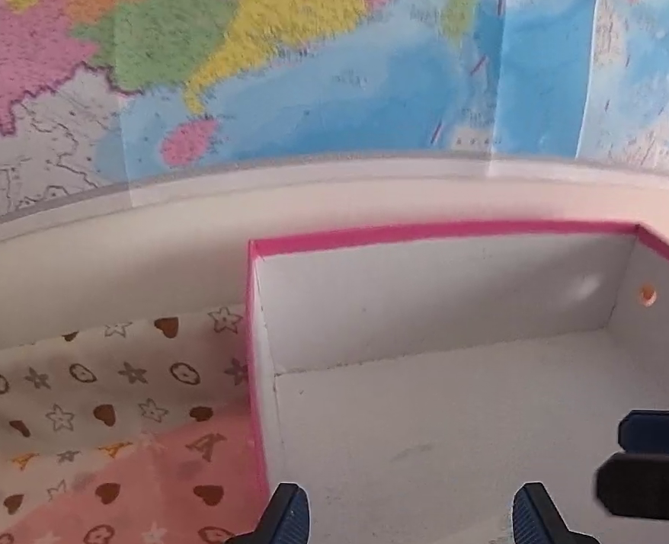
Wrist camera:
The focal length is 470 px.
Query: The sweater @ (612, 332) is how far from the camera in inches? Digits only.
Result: not in the image
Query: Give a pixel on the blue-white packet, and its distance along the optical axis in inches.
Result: no blue-white packet in view
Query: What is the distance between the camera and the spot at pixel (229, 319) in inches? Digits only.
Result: 12
